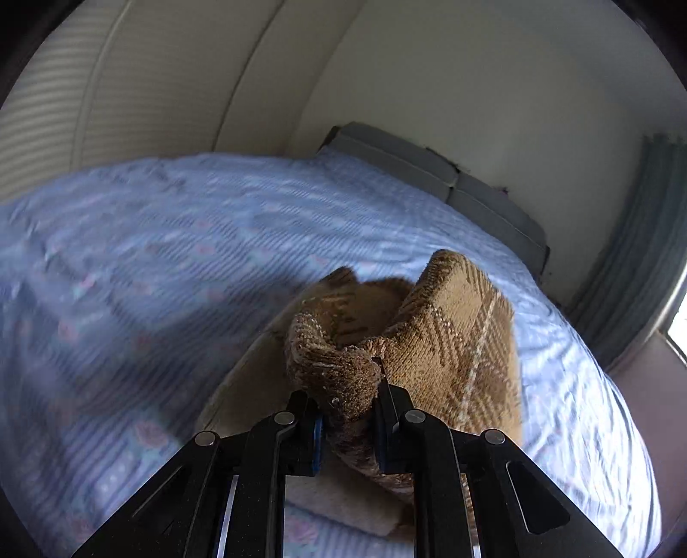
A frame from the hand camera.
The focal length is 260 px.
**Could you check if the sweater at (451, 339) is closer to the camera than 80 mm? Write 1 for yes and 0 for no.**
0

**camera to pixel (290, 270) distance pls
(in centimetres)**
28.7 cm.

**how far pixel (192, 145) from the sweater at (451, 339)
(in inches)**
61.5 in.

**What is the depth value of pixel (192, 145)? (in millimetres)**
1097 mm.

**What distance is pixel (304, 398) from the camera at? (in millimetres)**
88 mm.

